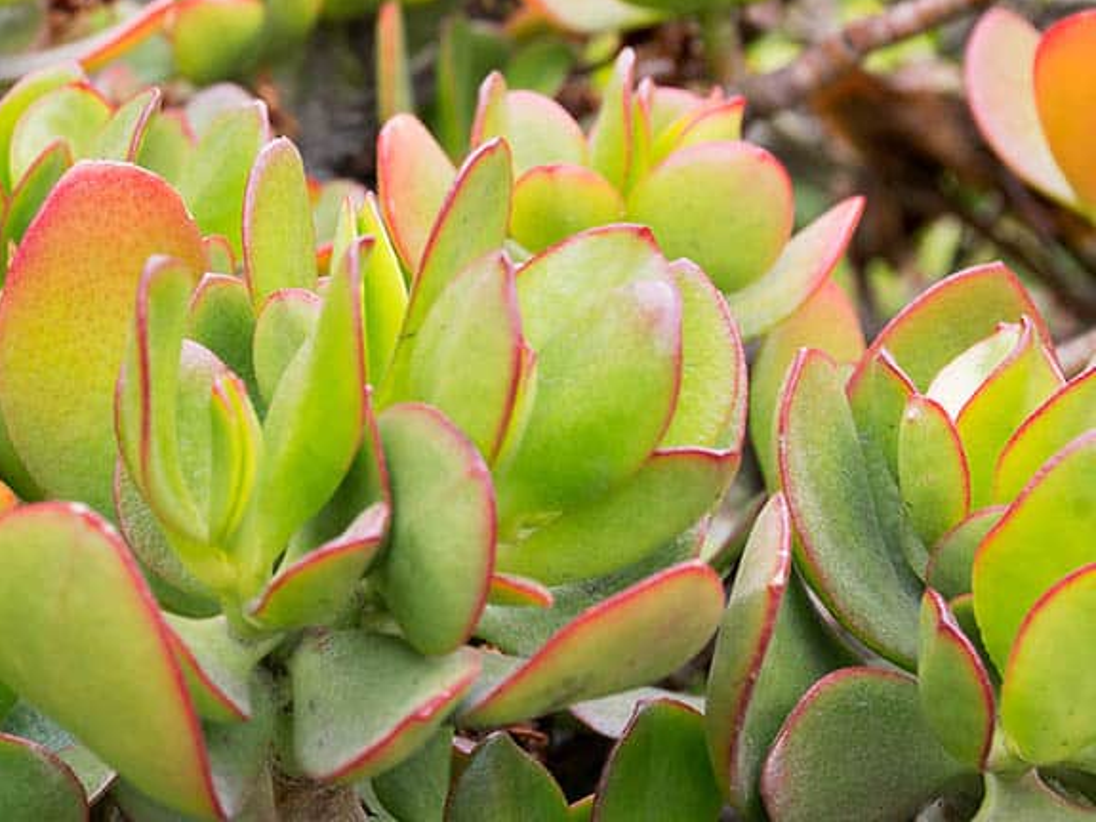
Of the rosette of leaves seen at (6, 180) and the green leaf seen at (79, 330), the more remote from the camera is the rosette of leaves.
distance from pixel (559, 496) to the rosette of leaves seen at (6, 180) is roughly 12.0 cm
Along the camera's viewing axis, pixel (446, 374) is 31.1 cm out.
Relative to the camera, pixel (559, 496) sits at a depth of 32.1 cm.
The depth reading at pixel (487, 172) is 32.4 cm.
